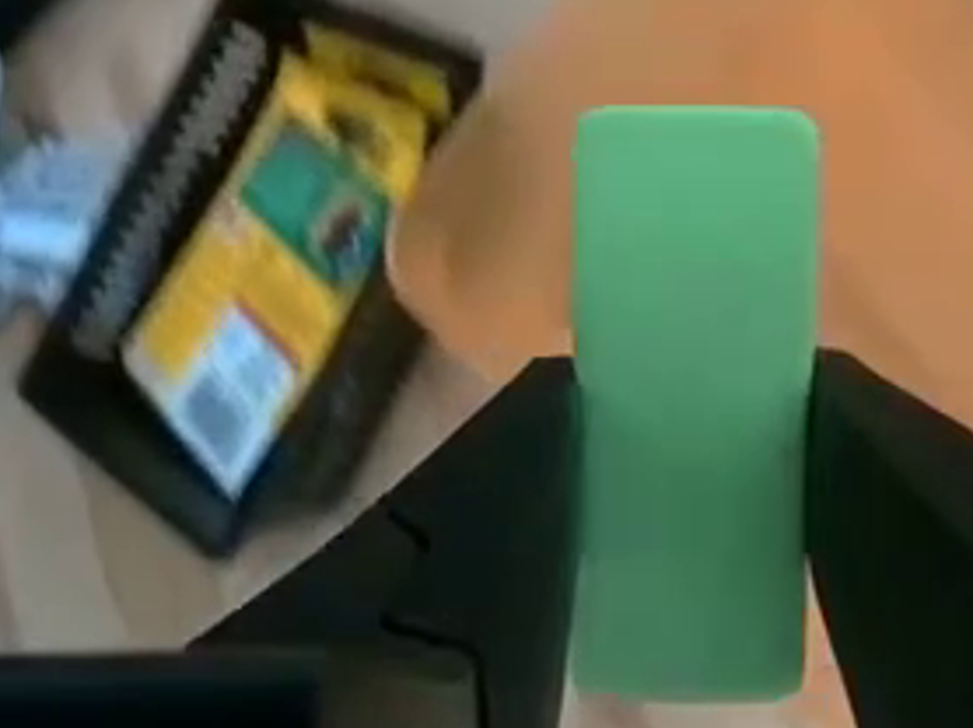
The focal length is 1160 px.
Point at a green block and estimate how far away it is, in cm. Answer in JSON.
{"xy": [691, 358], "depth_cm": 10.2}
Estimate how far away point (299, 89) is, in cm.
36.2
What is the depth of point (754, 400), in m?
0.102
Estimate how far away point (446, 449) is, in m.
0.085
